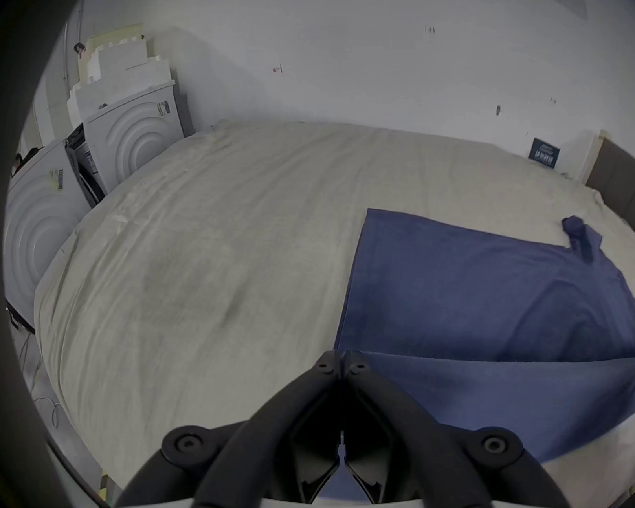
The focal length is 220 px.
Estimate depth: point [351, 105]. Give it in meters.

0.812

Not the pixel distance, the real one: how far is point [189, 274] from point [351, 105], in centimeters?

90.6

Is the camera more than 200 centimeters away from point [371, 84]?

no

